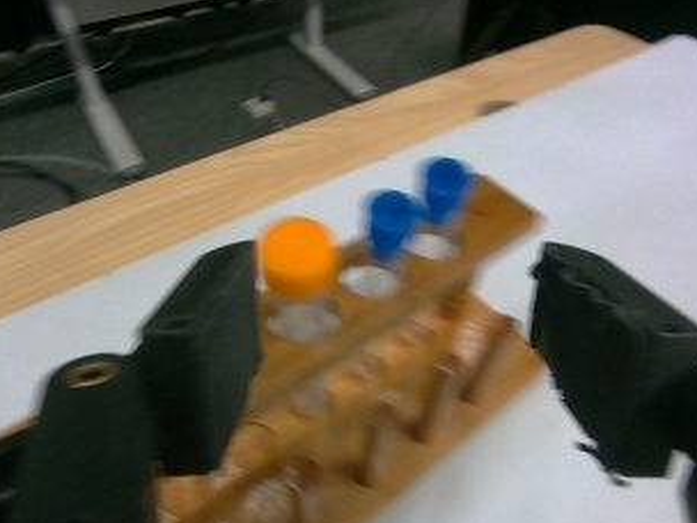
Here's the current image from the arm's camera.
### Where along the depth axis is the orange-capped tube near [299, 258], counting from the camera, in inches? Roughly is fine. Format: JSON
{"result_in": 5}

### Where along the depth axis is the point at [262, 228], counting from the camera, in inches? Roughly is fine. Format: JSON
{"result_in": 12}

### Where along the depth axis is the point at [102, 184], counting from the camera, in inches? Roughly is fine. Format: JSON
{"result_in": 51}

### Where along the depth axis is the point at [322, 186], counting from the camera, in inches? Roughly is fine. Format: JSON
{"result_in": 13}

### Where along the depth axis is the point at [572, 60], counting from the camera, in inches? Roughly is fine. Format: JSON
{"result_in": 20}

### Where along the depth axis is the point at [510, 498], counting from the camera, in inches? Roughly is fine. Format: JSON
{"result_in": 8}

